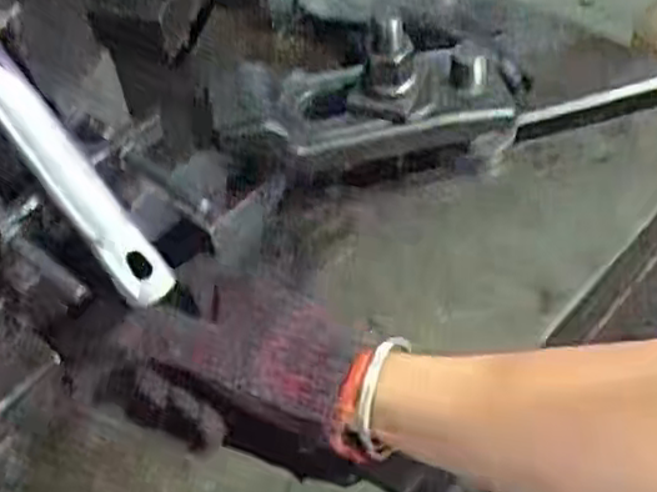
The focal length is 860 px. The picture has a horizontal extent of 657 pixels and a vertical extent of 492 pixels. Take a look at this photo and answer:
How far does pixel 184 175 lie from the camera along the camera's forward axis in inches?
21.72

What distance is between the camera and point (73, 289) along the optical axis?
1.445 feet

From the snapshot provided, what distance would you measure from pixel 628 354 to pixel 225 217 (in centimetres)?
28.9

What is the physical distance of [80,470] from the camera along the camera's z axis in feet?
1.62

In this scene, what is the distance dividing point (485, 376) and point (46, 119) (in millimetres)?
265

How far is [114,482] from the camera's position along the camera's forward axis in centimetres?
48.3

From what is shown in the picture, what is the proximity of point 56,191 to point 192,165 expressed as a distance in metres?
0.10

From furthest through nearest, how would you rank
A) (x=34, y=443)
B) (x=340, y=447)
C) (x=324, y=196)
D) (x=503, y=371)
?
(x=324, y=196)
(x=34, y=443)
(x=340, y=447)
(x=503, y=371)

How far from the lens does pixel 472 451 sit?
40.1 cm

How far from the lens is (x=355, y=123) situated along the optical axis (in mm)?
547

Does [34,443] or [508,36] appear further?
[508,36]

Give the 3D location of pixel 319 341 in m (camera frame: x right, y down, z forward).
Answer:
(-0.005, 0.050, 0.446)

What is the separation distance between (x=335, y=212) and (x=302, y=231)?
2.5cm

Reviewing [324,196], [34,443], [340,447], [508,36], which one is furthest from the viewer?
[508,36]

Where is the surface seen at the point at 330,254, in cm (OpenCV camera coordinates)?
(0.1, 0.5, 57.2)

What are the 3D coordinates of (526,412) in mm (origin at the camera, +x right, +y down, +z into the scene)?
(89, 75, 385)

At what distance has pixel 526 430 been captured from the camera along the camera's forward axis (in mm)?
385

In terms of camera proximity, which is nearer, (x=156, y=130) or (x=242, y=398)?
(x=242, y=398)

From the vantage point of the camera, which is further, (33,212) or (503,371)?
(33,212)

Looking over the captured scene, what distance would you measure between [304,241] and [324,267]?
0.073ft

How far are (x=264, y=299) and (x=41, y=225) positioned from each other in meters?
0.13

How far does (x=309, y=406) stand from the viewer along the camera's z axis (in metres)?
0.43

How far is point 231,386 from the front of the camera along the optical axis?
44.4 cm
